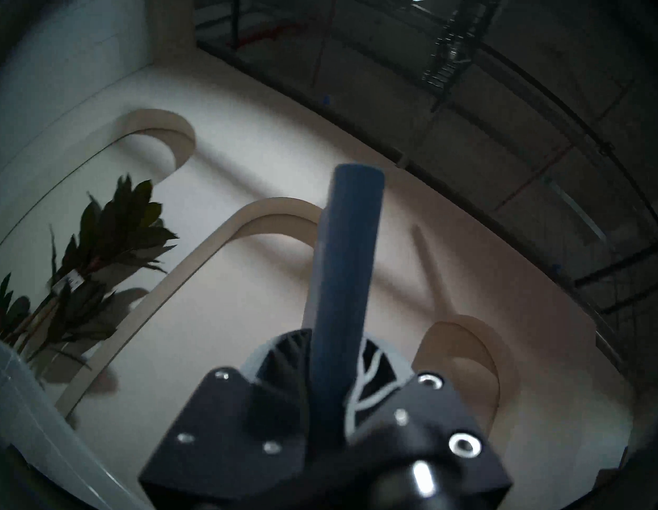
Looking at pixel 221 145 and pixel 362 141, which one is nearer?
pixel 221 145

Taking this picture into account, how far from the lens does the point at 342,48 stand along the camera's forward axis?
2.785m

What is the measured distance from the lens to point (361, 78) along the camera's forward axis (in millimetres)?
2911

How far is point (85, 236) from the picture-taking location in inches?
36.22

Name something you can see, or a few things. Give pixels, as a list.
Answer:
- thin blue book (346, 268)

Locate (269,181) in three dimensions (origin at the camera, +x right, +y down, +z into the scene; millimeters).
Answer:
(-382, -473, 1622)

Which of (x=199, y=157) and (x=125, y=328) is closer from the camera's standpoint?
(x=125, y=328)

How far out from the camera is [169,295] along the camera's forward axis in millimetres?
1324

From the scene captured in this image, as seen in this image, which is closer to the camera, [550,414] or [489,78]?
[550,414]

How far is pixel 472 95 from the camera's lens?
7.858ft

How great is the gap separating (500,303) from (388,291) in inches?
33.49

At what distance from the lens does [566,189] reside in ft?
9.009

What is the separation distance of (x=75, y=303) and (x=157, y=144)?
1381 millimetres

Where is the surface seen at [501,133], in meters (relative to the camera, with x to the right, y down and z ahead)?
(1.916, -1.345, 2.559)

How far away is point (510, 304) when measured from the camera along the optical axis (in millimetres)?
1654

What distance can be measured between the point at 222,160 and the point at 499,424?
2440 millimetres

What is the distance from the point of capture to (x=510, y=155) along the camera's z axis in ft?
8.958

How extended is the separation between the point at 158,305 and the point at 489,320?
6.474ft
